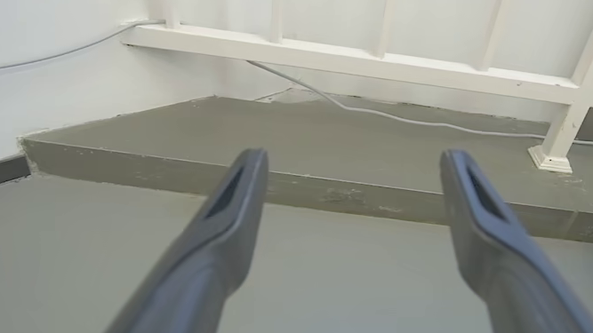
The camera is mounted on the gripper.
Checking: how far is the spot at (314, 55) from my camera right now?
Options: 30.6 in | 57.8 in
30.6 in

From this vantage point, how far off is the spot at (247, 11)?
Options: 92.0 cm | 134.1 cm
92.0 cm

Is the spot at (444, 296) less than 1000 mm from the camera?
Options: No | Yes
Yes

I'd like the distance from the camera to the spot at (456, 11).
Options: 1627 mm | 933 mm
933 mm

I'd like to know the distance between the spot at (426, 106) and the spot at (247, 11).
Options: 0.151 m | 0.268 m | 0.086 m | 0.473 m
0.473 m

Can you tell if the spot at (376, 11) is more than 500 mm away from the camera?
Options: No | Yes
Yes

